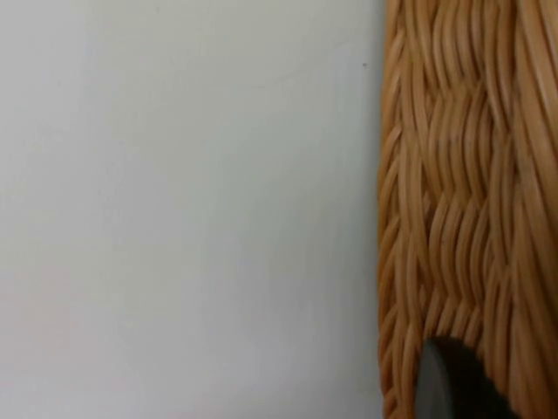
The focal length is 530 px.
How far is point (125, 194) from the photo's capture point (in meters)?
0.158

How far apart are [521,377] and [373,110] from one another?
0.116 m

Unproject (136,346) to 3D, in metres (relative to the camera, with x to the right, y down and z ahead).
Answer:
(-0.044, 0.039, 0.164)

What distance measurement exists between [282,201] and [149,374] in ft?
0.229

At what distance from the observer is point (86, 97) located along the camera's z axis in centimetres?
15.0

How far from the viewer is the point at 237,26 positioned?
0.168m

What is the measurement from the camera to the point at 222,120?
16.9 cm

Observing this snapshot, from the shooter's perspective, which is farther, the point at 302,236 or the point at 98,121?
the point at 302,236

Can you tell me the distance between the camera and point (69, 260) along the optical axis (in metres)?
0.152

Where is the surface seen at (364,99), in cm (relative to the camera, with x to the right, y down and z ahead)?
(2.9, -4.3, 19.2)

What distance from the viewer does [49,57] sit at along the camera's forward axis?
5.70 inches

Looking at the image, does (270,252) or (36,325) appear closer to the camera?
(36,325)

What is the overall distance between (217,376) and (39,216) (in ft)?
0.251

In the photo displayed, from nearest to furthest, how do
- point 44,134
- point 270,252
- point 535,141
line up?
1. point 535,141
2. point 44,134
3. point 270,252

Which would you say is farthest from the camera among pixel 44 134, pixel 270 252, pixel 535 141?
pixel 270 252

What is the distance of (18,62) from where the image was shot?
0.141 meters

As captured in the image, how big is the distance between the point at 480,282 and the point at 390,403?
0.044m

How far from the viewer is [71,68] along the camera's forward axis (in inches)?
5.82

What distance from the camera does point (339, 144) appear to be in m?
0.190

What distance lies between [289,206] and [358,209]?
2.9cm

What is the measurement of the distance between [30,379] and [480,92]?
140 mm

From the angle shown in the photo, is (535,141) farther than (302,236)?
No

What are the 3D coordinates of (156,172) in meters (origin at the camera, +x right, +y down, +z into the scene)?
(-0.038, -0.014, 0.162)
